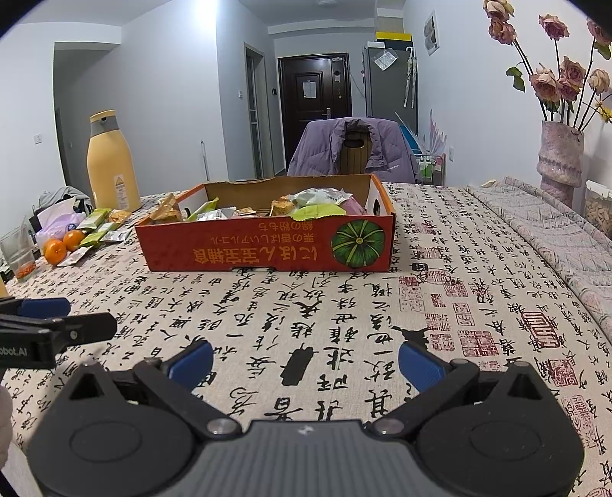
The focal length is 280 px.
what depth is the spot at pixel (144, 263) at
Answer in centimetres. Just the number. 38.7
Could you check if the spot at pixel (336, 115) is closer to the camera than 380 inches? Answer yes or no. yes
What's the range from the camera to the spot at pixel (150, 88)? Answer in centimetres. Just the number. 226.7
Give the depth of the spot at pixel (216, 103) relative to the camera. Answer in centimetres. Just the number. 235.7
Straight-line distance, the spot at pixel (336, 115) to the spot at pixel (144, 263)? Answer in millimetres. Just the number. 4645
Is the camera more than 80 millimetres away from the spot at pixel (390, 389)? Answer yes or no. yes
